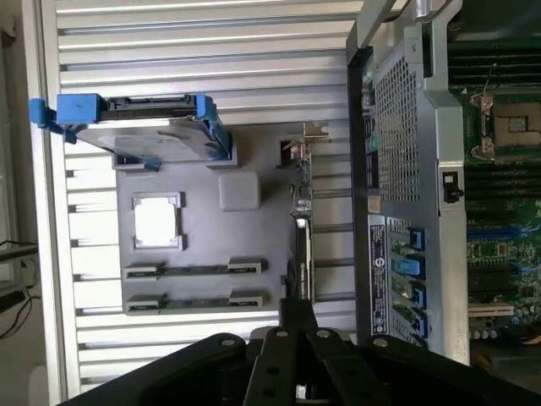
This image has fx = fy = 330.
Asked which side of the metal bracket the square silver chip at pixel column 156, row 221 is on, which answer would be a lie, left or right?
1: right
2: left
1: right
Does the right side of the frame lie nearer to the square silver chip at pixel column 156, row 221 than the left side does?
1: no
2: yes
1: no
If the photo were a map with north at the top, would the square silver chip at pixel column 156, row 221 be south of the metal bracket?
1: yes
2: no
1: yes
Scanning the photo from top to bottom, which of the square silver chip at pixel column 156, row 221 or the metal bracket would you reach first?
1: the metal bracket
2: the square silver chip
1: the metal bracket
